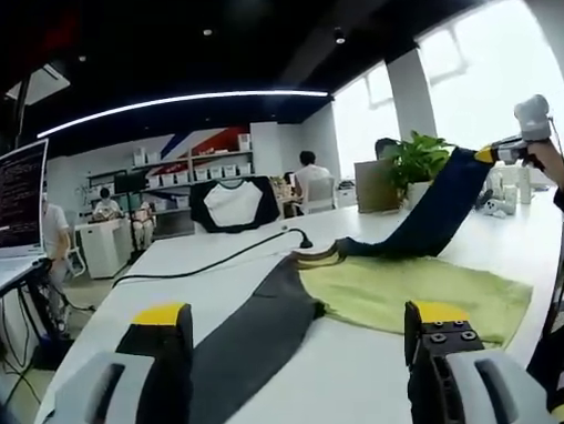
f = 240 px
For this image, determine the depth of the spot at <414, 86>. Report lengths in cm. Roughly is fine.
I'd say 231 centimetres.

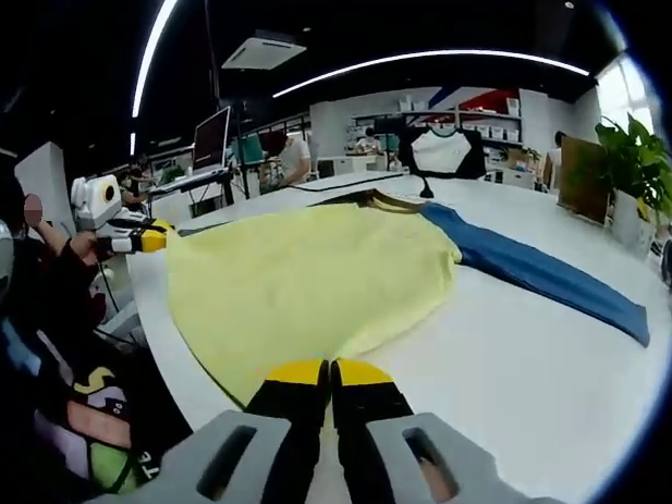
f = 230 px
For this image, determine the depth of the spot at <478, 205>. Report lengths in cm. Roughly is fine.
I'd say 47 centimetres.

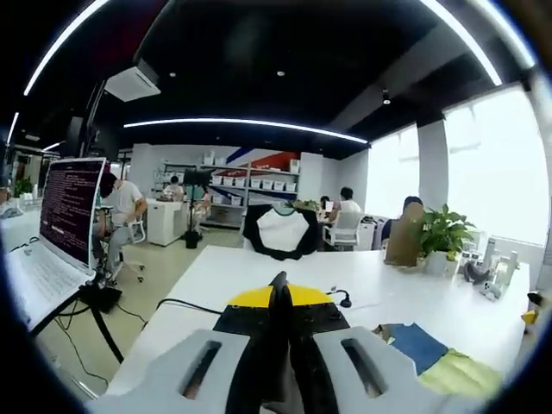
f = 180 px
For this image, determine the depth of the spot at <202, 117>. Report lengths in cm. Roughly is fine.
I'd say 342 centimetres.

